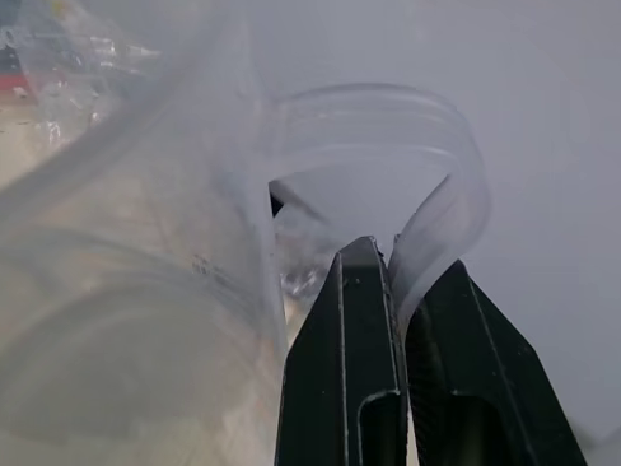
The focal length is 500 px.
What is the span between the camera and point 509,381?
2.58 inches

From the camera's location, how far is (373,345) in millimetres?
63

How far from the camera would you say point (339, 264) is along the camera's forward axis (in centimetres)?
7.4

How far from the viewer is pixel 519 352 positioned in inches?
2.75

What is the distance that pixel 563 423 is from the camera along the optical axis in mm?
64

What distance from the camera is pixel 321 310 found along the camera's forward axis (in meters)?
0.07

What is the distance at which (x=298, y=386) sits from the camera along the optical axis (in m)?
0.06

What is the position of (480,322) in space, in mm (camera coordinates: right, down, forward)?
(24, 13, 71)

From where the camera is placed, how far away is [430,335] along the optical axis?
2.60 inches

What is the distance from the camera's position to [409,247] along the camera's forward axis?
0.258ft
